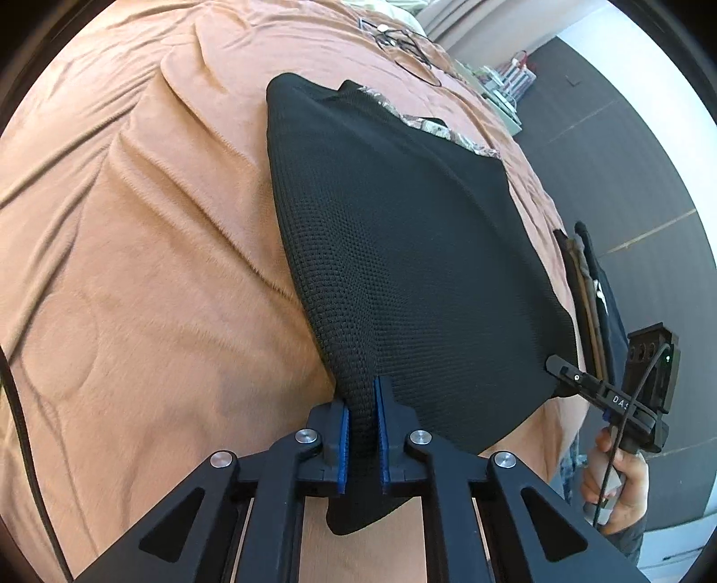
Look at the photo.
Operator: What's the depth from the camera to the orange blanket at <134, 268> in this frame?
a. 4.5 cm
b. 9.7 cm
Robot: b
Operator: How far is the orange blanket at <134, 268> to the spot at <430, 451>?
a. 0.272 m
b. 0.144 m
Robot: b
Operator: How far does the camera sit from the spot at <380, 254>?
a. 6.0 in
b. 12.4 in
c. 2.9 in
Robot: a
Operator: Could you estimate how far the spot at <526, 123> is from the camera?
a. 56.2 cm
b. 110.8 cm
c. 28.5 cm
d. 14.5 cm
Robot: b
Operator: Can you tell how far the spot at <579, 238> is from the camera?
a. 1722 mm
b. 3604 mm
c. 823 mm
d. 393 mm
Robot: d
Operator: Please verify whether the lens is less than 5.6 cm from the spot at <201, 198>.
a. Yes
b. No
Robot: b
